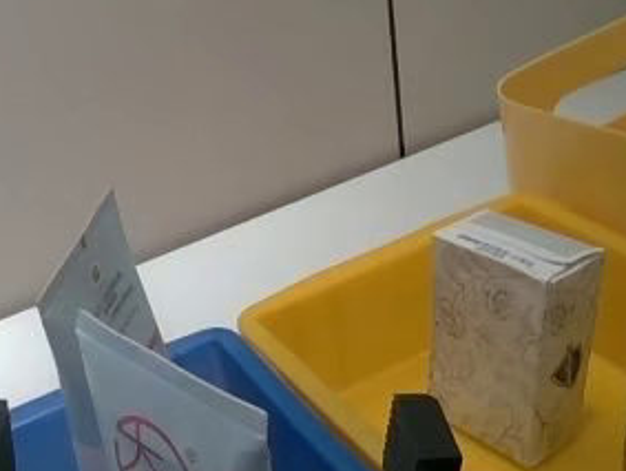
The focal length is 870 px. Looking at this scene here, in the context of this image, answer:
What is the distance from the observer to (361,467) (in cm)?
33.1

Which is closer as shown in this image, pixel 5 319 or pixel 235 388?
pixel 235 388

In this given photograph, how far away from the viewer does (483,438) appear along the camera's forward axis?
41.7cm

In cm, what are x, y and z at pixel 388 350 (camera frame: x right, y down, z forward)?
(3.9, 6.2, 47.2)

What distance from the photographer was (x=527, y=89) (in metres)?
0.502

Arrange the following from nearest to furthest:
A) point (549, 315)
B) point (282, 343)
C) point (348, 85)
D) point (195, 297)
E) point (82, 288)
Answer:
point (82, 288)
point (549, 315)
point (282, 343)
point (195, 297)
point (348, 85)

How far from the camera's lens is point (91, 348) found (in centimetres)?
21.8

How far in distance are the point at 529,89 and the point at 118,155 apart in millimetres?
257

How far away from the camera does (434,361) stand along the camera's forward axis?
0.426 meters

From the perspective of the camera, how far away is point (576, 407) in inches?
16.01

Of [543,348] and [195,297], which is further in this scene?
[195,297]

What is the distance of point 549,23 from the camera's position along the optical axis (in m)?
0.743

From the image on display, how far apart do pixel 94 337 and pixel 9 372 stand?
0.334m

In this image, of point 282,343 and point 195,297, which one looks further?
point 195,297

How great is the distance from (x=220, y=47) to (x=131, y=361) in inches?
16.30

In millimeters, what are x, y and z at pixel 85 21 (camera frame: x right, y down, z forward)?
(-139, -131, 532)

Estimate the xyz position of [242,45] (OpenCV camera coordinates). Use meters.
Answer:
(-0.049, -0.127, 0.600)

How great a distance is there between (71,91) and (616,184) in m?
0.318

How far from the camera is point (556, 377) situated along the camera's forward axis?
38.5cm

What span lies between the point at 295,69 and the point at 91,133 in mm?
154

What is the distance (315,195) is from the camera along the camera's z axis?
665 mm

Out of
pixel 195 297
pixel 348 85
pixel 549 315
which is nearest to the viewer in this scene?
pixel 549 315

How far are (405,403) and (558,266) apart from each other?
0.201 m
